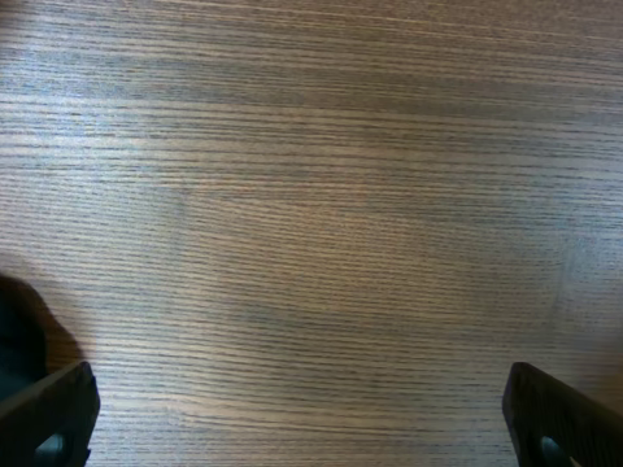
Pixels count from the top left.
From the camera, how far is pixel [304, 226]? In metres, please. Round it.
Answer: 0.17 m
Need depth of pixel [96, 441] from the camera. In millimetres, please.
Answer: 177 mm
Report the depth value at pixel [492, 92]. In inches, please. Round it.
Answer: 7 in
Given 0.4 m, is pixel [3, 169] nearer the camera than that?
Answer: yes
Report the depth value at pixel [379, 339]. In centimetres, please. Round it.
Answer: 18 cm
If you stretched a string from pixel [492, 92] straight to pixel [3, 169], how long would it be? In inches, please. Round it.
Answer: 7 in
